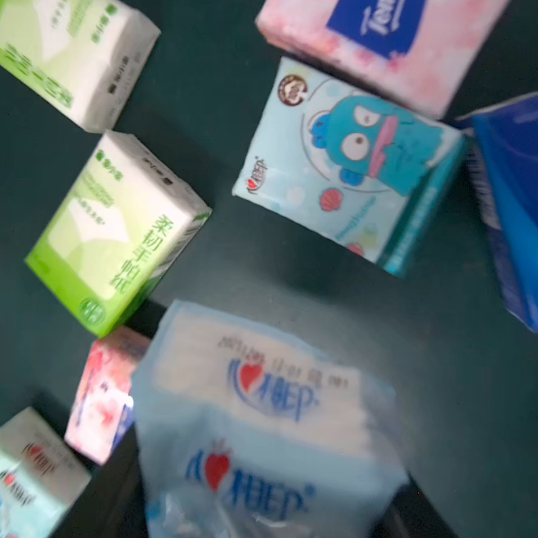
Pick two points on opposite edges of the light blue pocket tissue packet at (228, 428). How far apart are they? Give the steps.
True span ~ 4.6 cm
Edges: (135, 428), (393, 428)
Span in the image = 393 - 135 = 258 px
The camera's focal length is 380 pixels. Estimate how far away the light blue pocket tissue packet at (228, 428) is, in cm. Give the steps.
Distance = focal length * true span / span in the image = 380 * 4.6 / 258 = 6.8 cm
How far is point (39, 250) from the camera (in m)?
0.175
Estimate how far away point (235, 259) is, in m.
0.183
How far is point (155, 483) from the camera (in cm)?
6.6
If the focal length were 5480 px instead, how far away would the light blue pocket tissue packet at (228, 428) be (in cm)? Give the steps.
Distance = focal length * true span / span in the image = 5480 * 4.6 / 258 = 97.7 cm
